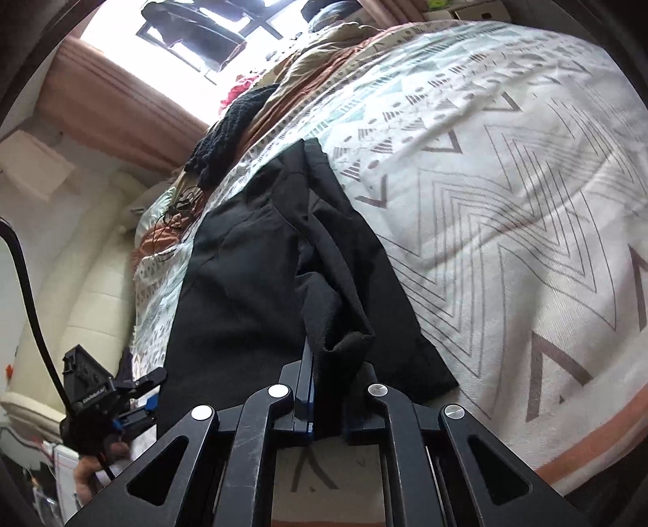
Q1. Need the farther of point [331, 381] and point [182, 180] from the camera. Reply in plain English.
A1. Point [182, 180], by depth.

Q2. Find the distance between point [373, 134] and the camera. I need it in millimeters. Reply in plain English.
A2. 253 mm.

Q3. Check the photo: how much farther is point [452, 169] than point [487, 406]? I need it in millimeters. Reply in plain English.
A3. That's about 70 mm.

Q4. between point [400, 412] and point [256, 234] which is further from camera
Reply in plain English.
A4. Point [256, 234] is further.

